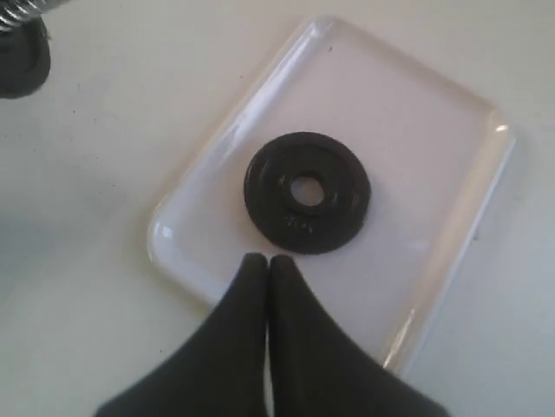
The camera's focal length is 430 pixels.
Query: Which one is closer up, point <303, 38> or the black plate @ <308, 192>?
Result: black plate @ <308, 192>
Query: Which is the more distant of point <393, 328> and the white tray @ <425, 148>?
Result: white tray @ <425, 148>
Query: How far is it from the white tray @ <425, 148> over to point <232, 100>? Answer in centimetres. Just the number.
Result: 16.0
